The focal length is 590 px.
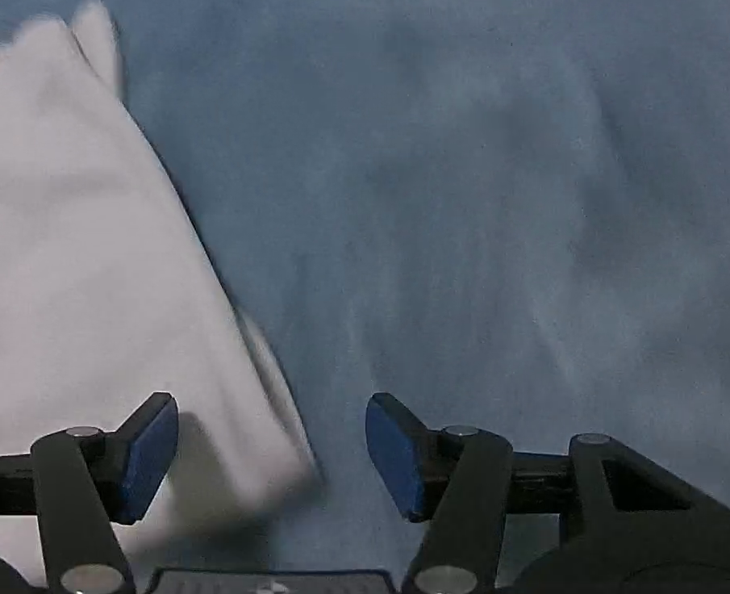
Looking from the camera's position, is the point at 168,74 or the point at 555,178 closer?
the point at 555,178

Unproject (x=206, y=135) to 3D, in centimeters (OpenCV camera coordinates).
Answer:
(-6.5, -6.8, 24.4)

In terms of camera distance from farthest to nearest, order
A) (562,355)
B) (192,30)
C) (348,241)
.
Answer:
(192,30), (348,241), (562,355)

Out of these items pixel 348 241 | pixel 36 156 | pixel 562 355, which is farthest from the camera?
pixel 36 156

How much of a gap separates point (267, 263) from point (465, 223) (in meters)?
0.066

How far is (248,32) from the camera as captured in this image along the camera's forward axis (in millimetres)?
277

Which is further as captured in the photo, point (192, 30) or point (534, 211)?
point (192, 30)

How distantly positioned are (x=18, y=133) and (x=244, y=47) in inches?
4.65

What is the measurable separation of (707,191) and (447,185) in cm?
9.2

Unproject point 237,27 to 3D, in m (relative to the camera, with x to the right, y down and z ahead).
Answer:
(-0.061, -0.134, 0.281)

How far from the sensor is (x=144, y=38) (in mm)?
290

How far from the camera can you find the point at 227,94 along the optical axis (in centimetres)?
25.5

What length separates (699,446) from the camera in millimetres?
147

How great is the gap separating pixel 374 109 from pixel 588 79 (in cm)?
8.5

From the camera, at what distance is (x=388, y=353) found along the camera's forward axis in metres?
0.177

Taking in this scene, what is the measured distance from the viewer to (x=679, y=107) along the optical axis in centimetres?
19.6

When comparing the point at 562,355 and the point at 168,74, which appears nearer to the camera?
the point at 562,355

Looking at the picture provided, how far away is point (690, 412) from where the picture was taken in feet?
0.499

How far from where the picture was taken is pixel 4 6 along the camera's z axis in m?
0.364

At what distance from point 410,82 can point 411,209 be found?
0.208 ft

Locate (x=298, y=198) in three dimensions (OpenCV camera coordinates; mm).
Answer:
(-23, -35, 215)

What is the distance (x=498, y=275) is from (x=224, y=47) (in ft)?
0.592

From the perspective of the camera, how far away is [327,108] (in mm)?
237
